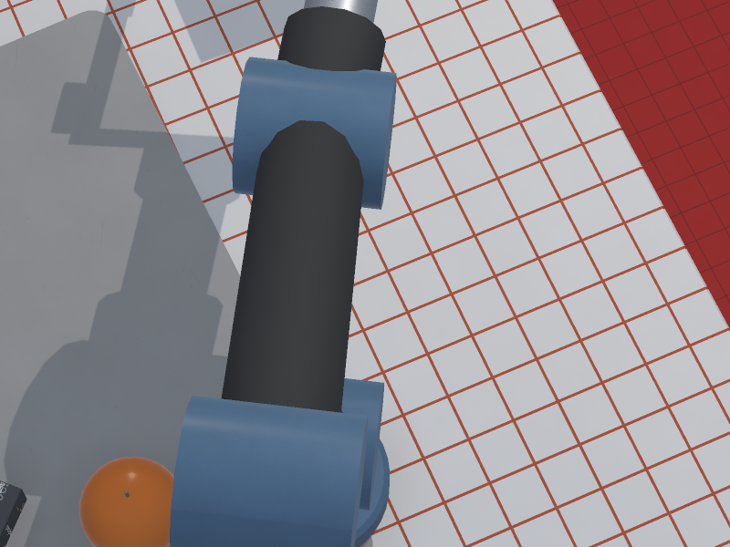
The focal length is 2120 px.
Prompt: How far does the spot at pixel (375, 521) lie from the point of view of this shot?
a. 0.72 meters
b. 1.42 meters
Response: b

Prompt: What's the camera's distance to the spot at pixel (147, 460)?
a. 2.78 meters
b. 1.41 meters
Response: b

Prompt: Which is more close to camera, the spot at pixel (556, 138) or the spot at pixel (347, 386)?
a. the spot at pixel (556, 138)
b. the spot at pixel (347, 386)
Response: b

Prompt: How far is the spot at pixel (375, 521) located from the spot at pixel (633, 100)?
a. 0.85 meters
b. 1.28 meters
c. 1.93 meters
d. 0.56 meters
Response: b

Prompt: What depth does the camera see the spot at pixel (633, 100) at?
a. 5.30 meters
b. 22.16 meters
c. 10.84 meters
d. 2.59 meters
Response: d

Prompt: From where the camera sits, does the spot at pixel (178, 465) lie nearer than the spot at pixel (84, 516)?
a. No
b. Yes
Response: b

